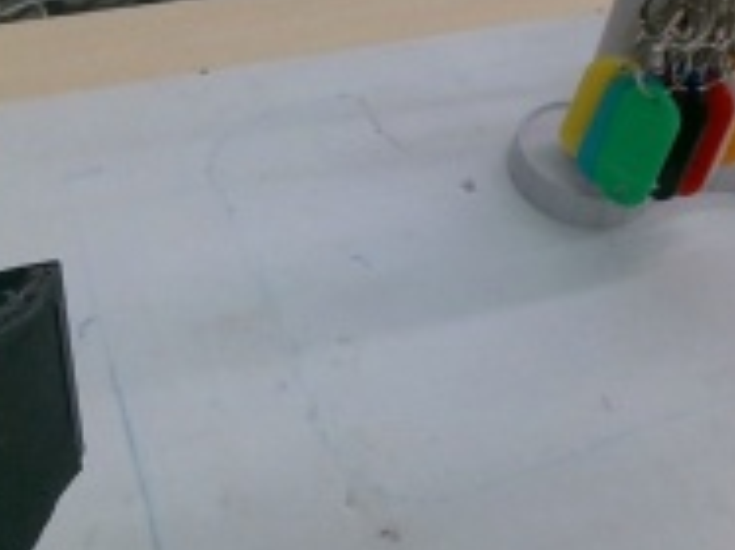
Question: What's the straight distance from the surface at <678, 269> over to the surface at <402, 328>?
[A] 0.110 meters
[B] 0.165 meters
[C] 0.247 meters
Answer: A

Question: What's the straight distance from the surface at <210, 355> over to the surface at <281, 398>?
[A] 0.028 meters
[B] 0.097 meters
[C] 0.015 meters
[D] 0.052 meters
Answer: A

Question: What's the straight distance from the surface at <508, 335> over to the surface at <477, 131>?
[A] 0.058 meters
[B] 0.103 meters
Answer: B

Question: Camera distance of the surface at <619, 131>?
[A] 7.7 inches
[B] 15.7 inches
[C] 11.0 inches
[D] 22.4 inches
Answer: C

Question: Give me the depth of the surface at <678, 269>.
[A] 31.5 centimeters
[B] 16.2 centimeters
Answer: A

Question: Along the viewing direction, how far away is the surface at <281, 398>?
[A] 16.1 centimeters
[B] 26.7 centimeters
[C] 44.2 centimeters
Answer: B

